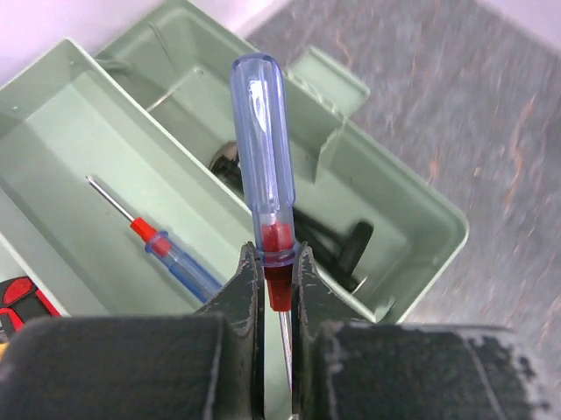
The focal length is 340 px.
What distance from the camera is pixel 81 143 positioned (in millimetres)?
332

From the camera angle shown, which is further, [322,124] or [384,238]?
[384,238]

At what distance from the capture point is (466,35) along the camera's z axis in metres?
0.506

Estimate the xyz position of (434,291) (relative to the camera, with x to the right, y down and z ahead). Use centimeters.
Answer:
(17.9, 9.8, 41.2)

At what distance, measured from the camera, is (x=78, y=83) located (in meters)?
0.348

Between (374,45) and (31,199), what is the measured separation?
0.475 m

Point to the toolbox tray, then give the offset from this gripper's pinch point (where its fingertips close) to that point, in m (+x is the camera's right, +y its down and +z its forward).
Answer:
[61,166], offset (-0.212, -0.062, 0.176)

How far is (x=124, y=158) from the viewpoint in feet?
1.073

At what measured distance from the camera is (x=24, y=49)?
1.107ft

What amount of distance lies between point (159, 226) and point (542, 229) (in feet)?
1.481

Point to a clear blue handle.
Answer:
[261, 149]

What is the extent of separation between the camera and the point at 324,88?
373mm

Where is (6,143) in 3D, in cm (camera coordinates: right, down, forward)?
(-26.9, -6.5, 32.8)

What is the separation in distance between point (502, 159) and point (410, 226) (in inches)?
6.94

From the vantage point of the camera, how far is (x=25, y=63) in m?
0.348

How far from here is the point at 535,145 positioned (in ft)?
1.500

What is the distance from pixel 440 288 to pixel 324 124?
24.0 centimetres

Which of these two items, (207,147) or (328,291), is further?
(207,147)
